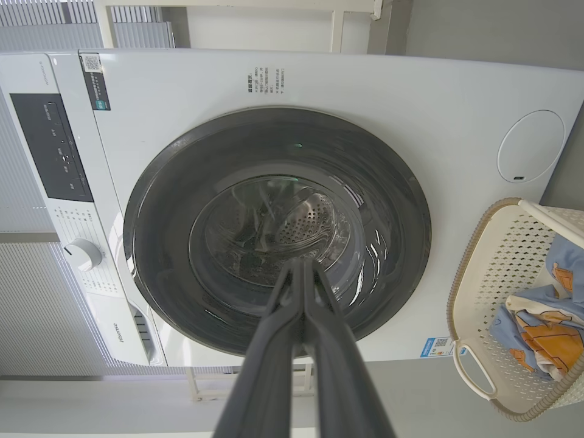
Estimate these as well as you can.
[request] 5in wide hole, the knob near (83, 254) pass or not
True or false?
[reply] true
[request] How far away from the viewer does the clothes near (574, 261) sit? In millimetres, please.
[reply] About 393mm from the camera.
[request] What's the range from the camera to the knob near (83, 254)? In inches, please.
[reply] That's 18.5in.
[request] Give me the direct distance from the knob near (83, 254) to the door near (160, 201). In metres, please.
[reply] Best guess: 0.180m.
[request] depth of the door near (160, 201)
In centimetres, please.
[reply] 41.0cm.
